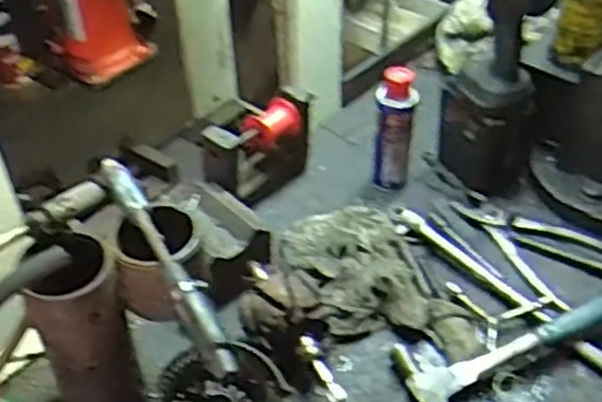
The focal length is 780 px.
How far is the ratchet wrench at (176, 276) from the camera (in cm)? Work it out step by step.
Edge pixels: (106, 158), (231, 376)
Real size across the view ~ 22.9 cm
Size in the image = sqrt((231 - 106)**2 + (376 - 158)**2) = 251 px
Distance from the camera = focal length * real size / size in the image = 780 * 22.9 / 251 = 71.2 cm
